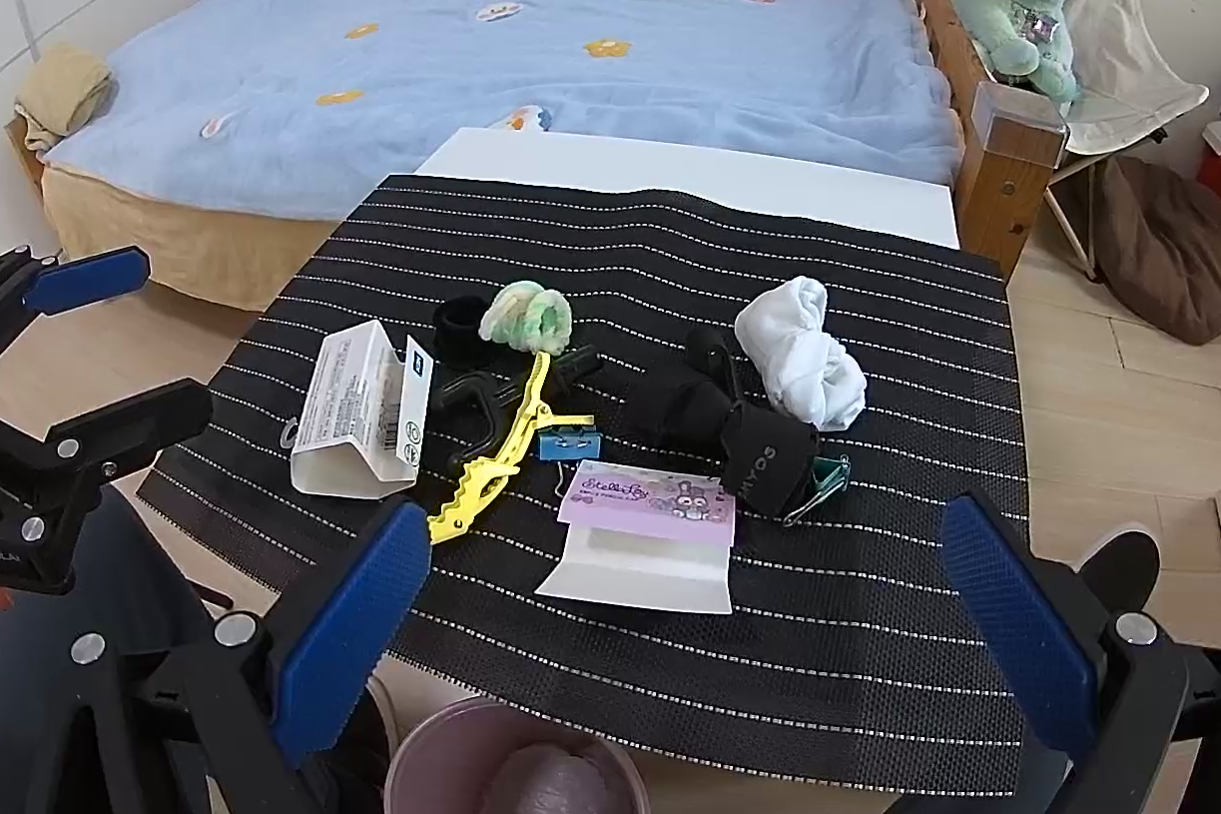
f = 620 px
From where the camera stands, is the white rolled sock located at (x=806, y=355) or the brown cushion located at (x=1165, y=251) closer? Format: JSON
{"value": "white rolled sock"}
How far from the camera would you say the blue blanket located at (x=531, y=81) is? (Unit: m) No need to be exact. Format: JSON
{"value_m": 0.68}
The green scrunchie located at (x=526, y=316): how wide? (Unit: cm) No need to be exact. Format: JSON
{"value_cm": 4}
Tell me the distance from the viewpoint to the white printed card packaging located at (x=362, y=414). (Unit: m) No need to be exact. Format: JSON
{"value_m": 0.22}
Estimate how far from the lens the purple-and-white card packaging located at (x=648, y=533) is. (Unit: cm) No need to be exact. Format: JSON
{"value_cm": 21}
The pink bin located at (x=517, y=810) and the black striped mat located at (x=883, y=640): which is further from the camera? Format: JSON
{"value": "pink bin"}
